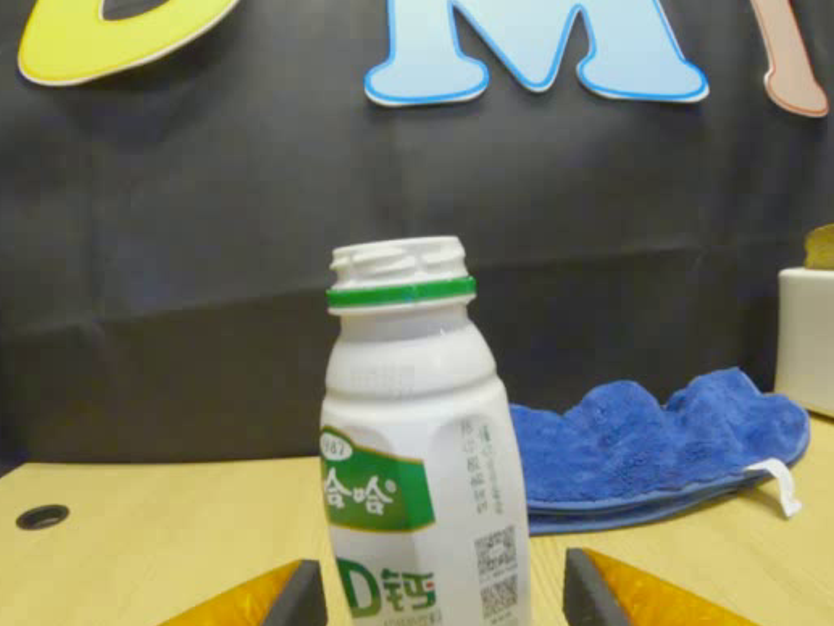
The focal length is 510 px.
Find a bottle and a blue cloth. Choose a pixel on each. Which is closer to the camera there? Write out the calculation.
Bottle: pixel (423, 494), depth ≈ 11.9 cm
Blue cloth: pixel (625, 462), depth ≈ 34.1 cm
Compare the depths: 11.9 < 34.1
Answer: bottle
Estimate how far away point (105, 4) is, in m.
0.396
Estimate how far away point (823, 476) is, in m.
0.317
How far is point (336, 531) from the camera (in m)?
0.131
